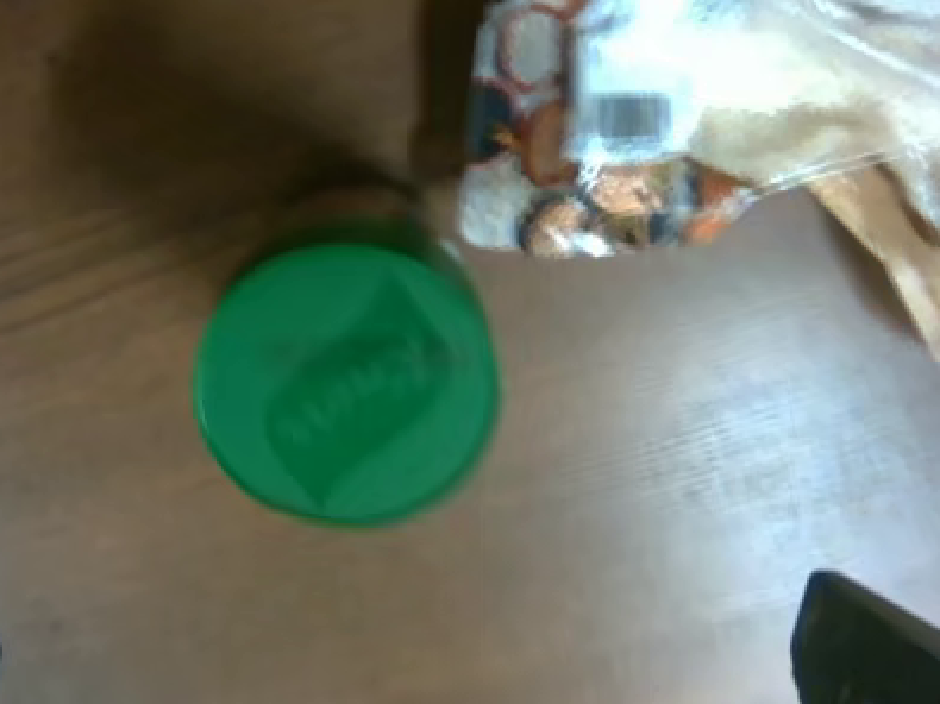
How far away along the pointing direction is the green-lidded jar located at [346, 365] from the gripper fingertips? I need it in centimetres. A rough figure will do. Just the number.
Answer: 7
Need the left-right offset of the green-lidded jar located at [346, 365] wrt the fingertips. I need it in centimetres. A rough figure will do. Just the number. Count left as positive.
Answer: +1
